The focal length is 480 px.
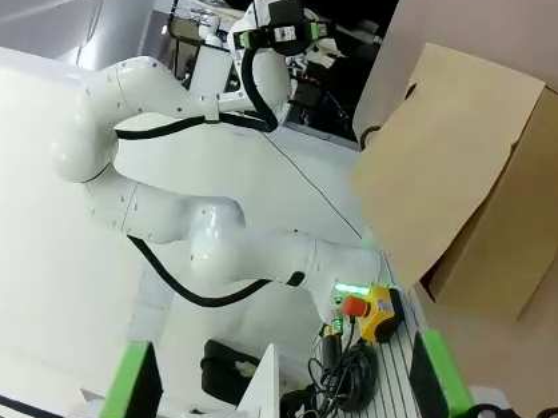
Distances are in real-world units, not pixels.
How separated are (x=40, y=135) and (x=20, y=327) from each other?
1.20 metres

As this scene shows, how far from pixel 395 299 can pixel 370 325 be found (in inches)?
2.81

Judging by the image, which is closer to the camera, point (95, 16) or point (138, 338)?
point (138, 338)

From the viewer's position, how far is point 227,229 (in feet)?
2.96

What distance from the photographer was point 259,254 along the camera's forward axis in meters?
0.91

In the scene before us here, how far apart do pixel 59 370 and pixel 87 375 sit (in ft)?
0.62

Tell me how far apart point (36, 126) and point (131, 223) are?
131.2cm

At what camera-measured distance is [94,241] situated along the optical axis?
2.15 m

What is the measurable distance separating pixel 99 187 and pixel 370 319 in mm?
557

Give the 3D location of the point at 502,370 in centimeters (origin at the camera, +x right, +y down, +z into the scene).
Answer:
(19.0, 13.7, 36.5)

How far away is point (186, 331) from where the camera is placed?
93.96 inches

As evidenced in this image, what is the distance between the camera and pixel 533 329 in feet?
1.14

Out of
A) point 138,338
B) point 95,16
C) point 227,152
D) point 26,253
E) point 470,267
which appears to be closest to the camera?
point 470,267

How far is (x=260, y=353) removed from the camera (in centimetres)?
245.9

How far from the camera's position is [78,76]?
77.61 inches

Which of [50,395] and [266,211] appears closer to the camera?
[266,211]

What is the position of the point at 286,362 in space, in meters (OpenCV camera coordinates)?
(0.040, 0.822, 2.499)

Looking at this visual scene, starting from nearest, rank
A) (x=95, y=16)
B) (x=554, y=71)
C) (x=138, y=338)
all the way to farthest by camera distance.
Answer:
1. (x=554, y=71)
2. (x=138, y=338)
3. (x=95, y=16)

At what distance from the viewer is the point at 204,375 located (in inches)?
86.54

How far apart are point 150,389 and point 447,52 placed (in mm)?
436

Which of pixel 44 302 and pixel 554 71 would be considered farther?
pixel 44 302

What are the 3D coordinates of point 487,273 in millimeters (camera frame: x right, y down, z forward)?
(165, 51, 354)

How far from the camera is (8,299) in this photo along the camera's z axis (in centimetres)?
232.4
